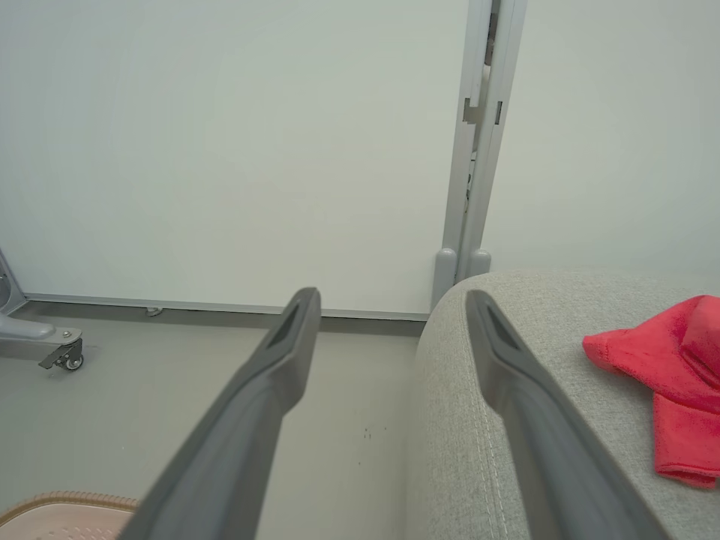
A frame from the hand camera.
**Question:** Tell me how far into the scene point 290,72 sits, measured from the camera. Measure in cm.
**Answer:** Approx. 58.2 centimeters

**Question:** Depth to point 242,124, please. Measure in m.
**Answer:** Approx. 0.627 meters

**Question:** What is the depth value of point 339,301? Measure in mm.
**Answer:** Approx. 785 millimeters

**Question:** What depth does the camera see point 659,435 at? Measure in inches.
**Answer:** Approx. 7.9 inches

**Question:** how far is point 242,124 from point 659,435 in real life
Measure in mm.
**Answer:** Approx. 661 millimeters

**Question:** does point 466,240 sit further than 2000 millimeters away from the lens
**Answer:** No

